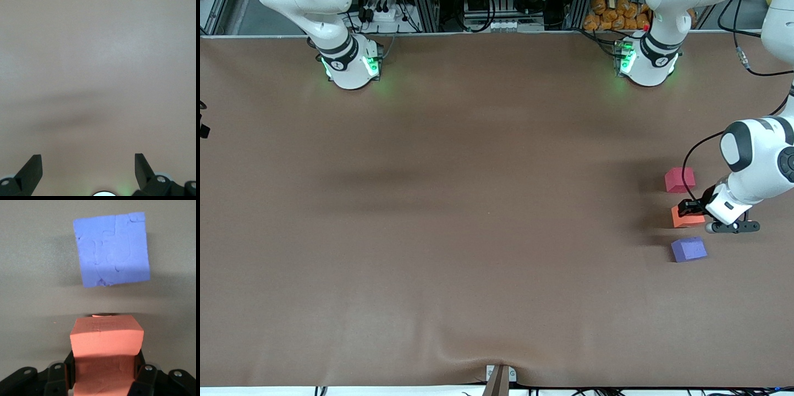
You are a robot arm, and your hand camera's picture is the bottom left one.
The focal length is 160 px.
What's the actual width across the purple-blue block at (112, 248)? Use a full sentence.
The purple-blue block at (112, 248) is approximately 60mm in width.

What is the true 3D distance from the purple-blue block at (112, 248) to the orange block at (107, 336)? Use a full sentence.
Going straight from the purple-blue block at (112, 248) to the orange block at (107, 336) covers 75mm.

